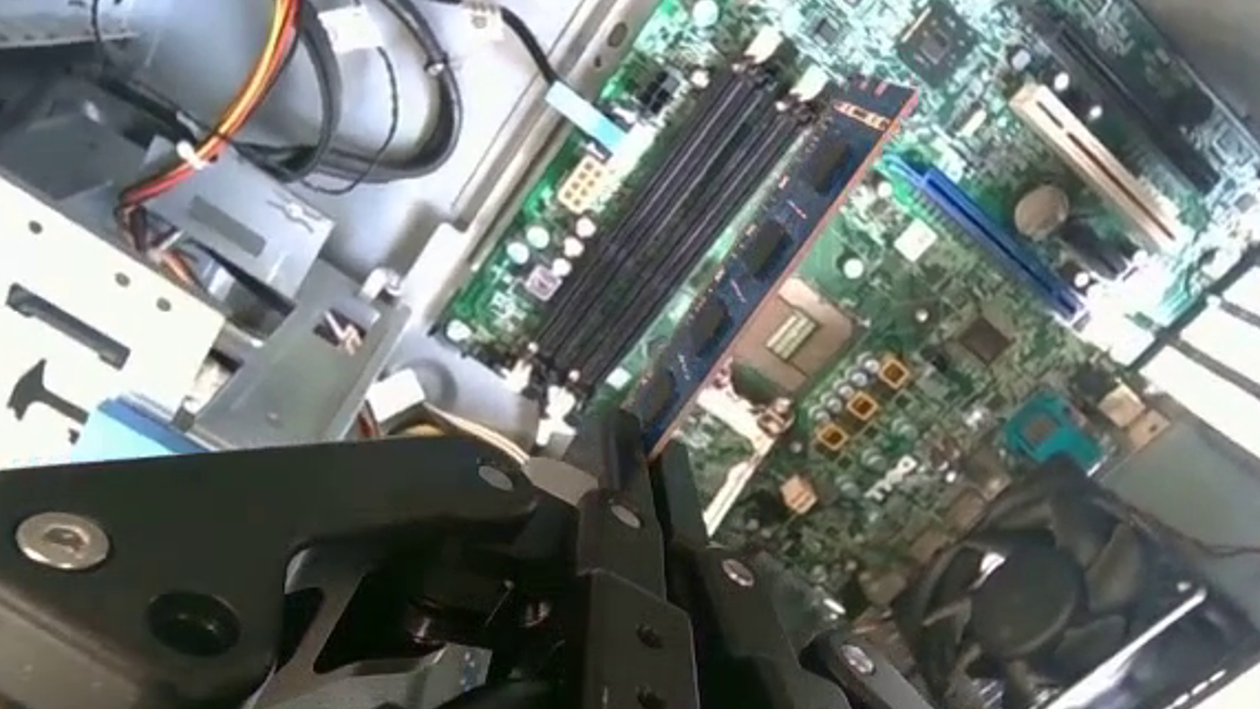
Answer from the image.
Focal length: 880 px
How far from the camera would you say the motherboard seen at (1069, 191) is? About 13.1 in
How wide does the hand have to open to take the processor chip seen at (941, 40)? About 0.9 in
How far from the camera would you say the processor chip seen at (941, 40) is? About 12.1 in
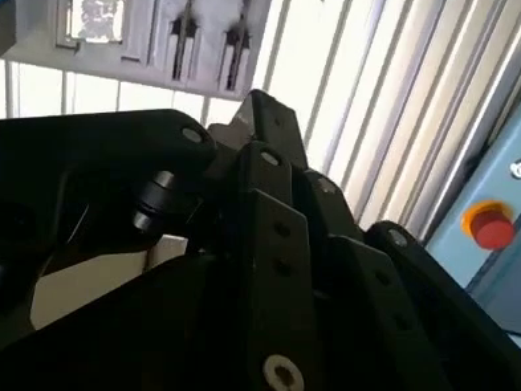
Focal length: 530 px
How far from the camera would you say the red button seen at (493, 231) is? About 14.8 in
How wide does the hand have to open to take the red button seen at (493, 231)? About 1.1 in
